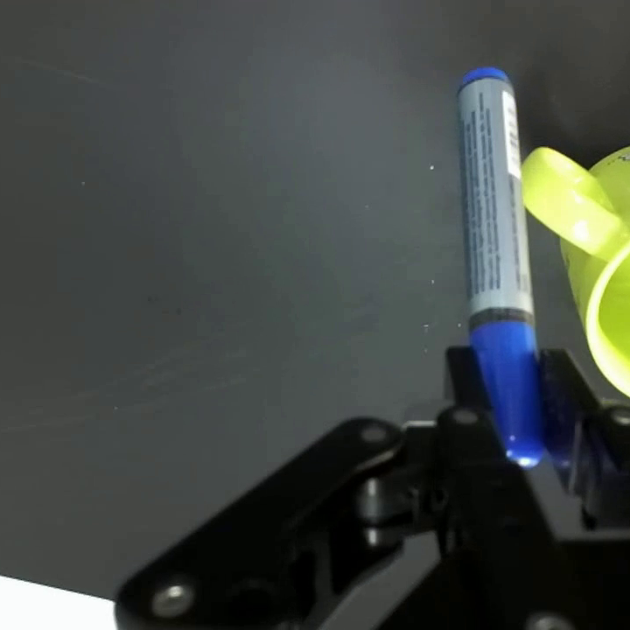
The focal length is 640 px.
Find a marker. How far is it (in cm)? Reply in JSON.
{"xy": [503, 338], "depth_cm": 16.9}
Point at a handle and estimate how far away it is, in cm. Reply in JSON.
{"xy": [565, 198], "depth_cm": 23.5}
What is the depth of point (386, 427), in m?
0.121
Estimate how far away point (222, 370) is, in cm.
38.7
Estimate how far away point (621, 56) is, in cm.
28.2
